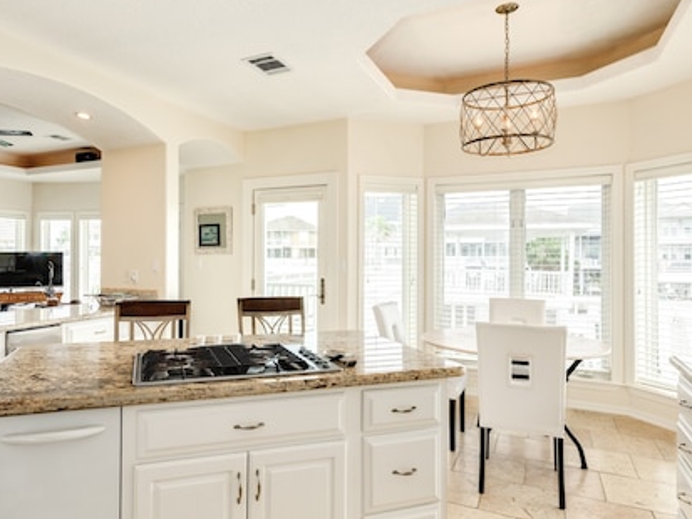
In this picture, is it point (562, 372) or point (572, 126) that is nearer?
point (562, 372)

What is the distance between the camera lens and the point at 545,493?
290cm

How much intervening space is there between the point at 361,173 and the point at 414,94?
0.88 metres

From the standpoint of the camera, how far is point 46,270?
23.2ft

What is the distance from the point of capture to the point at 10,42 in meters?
2.68

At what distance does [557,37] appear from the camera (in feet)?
12.2

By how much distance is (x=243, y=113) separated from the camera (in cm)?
441

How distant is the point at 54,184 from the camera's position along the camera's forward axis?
25.3ft

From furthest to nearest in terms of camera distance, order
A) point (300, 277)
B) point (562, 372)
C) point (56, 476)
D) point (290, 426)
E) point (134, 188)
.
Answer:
point (300, 277), point (134, 188), point (562, 372), point (290, 426), point (56, 476)

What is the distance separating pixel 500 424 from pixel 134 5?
10.0 ft

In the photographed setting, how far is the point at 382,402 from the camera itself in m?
1.84

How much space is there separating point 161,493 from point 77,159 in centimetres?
625

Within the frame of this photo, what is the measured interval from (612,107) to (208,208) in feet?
13.2

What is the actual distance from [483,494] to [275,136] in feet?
12.1

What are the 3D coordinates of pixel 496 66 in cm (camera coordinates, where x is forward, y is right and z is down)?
(428, 127, -167)

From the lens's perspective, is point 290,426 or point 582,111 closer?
point 290,426

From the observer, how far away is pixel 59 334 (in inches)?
126

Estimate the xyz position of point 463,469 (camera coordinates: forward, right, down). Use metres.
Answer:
(3.18, 0.73, 1.33)

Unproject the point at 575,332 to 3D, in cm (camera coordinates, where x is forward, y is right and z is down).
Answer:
(451, 200, 64)

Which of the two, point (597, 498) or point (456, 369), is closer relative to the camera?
point (456, 369)

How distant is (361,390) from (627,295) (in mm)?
3441

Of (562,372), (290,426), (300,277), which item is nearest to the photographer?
(290,426)

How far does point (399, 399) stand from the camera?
187cm
